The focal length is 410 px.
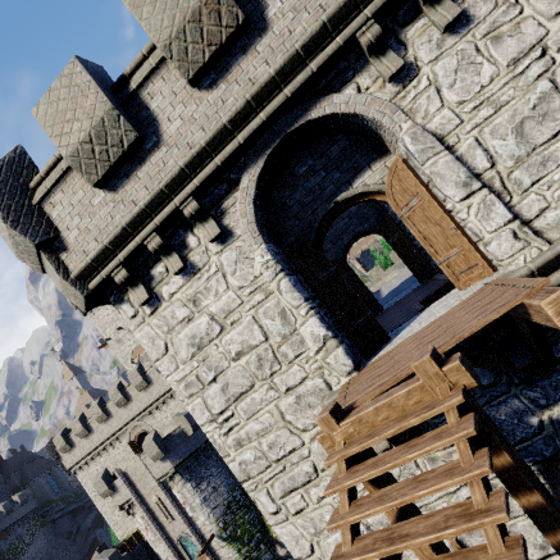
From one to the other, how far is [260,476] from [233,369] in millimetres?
2212

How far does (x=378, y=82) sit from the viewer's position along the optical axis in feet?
24.1

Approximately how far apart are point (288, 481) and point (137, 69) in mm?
8295

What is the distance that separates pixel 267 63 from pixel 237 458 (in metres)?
7.23

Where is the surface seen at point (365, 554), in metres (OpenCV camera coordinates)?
(0.79, 2.55, 3.60)

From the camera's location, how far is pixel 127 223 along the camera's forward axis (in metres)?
7.82

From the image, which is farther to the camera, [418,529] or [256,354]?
[256,354]

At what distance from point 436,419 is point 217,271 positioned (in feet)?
15.8

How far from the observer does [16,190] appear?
8240 mm

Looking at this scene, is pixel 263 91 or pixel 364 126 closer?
pixel 263 91

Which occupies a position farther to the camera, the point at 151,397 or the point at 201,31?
the point at 151,397

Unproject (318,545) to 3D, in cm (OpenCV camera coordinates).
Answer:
(74, 521, 757)

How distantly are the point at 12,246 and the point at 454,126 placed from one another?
8.79 m

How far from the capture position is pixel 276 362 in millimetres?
7743

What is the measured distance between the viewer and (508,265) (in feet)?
22.3

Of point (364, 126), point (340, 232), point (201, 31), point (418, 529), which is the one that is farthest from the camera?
point (340, 232)

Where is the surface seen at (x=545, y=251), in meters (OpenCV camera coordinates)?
(3.87, -0.36, 6.45)

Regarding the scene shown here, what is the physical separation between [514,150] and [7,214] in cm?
910

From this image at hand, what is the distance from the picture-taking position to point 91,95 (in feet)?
24.3

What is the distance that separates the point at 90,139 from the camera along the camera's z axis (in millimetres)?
7485

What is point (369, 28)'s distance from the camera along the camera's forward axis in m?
7.04

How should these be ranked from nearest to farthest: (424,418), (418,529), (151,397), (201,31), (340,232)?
(418,529) < (424,418) < (201,31) < (340,232) < (151,397)

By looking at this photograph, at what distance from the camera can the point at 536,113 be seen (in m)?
6.85
